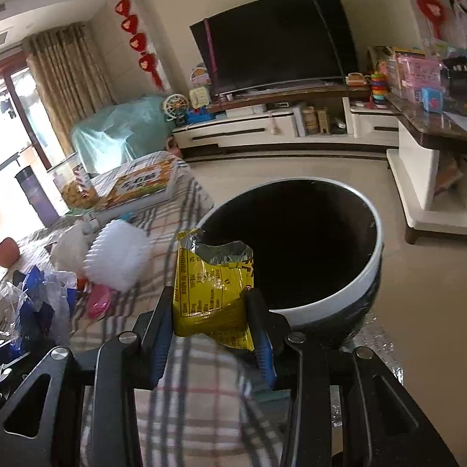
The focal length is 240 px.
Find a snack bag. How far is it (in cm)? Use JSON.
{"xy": [211, 278], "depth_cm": 11.2}
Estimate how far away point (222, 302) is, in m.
0.105
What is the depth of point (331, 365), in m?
0.063
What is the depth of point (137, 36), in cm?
157.4
